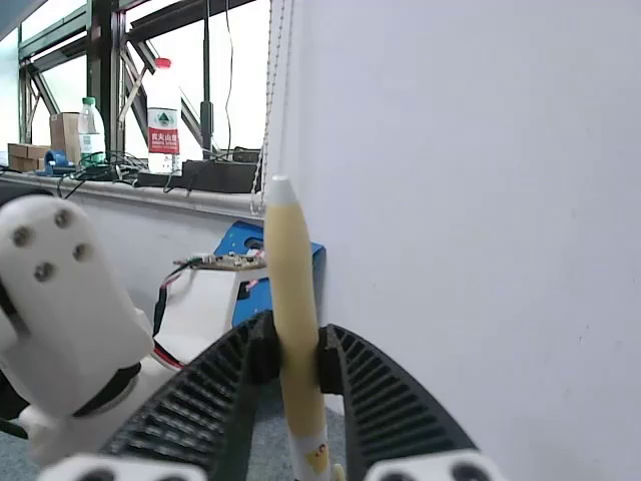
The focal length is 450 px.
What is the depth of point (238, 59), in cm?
107.1
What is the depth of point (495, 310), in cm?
45.1
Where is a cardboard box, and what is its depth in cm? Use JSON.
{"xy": [63, 135], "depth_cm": 111.0}
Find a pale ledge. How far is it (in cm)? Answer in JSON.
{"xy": [121, 191], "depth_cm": 92.6}
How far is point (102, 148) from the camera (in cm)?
107.6
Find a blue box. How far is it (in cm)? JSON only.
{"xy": [257, 302], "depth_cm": 58.4}
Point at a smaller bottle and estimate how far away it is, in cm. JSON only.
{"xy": [91, 122], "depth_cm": 105.0}
